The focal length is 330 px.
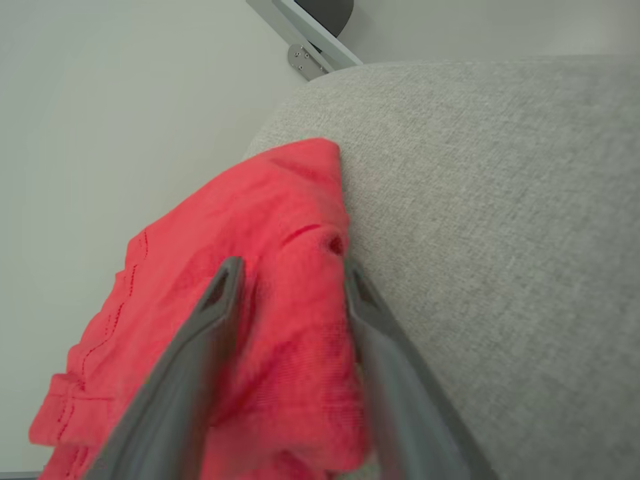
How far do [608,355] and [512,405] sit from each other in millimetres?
24

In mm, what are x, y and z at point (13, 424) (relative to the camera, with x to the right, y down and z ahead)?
(-535, 325, 496)

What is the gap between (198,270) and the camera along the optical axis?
4.86 inches

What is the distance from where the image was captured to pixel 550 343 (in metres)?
0.088

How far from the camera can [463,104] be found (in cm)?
13.7

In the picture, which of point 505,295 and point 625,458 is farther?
point 505,295

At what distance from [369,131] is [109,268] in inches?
20.13

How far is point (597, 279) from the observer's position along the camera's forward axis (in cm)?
9.0

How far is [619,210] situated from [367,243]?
0.072 meters

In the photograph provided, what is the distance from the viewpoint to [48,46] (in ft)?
1.139

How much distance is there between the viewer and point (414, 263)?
11.6 centimetres

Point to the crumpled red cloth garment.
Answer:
(251,200)

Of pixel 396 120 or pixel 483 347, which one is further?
pixel 396 120

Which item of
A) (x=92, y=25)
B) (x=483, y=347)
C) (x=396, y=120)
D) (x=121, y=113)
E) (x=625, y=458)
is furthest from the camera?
(x=121, y=113)

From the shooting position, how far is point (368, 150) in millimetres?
153

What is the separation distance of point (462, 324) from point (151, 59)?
1.658ft

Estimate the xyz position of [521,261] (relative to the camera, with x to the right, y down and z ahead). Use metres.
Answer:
(0.057, 0.006, 0.100)

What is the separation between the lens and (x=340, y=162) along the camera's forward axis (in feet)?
0.518
